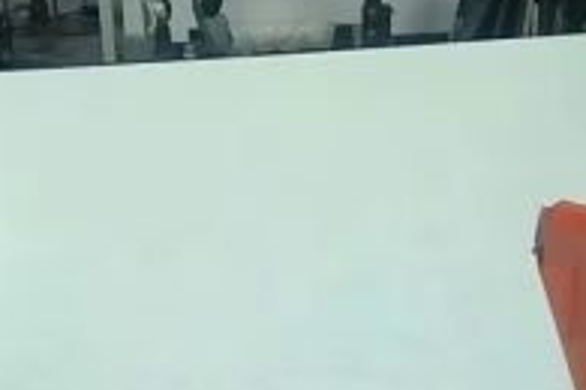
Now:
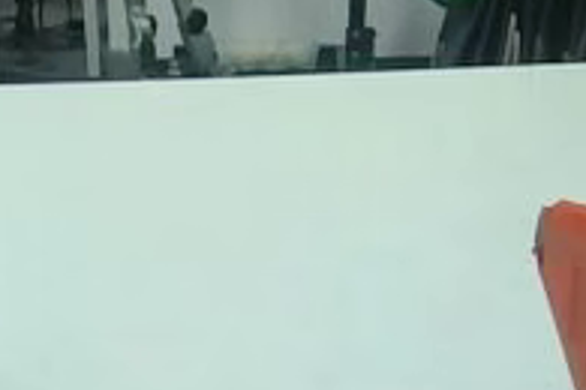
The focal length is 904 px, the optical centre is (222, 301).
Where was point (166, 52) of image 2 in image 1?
[182, 35]
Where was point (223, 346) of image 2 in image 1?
[245, 325]
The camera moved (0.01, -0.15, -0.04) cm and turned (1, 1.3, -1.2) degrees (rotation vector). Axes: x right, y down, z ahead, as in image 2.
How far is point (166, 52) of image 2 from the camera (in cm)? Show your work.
Same point in image 1: (182, 35)
Lens distortion: small
Corrected for the turn = (182, 35) rotated by (-1, -1.3, 1.2) degrees = (167, 51)
Parallax in x = 167 - 166 = 1 px, too small to triangulate
Estimated depth ~ 281.7 cm
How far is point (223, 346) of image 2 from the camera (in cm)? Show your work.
Same point in image 1: (245, 325)
Lens distortion: small
Corrected for the turn = (245, 325) rotated by (-1, -1.3, 1.2) degrees = (224, 341)
Parallax in y = 341 - 346 = -5 px, too small to triangulate
Estimated depth ~ 31.0 cm
